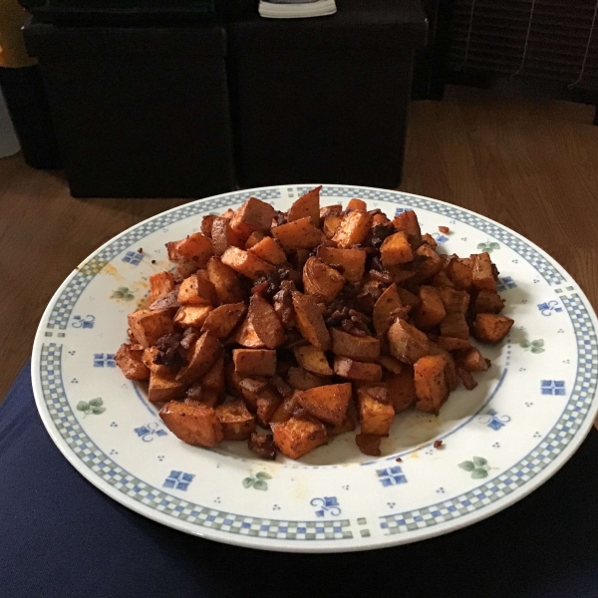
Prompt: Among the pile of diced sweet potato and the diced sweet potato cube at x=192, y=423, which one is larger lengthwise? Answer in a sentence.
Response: By real-world size, the winner out of the pile of diced sweet potato and the diced sweet potato cube at x=192, y=423 is the pile of diced sweet potato.

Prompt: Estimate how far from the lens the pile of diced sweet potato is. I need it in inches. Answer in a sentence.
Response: Seen from the camera, the pile of diced sweet potato lies at a depth of 17.0 inches.

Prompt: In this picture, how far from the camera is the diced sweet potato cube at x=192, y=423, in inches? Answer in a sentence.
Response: The estimated depth of the diced sweet potato cube at x=192, y=423 from the camera is 16.3 inches.

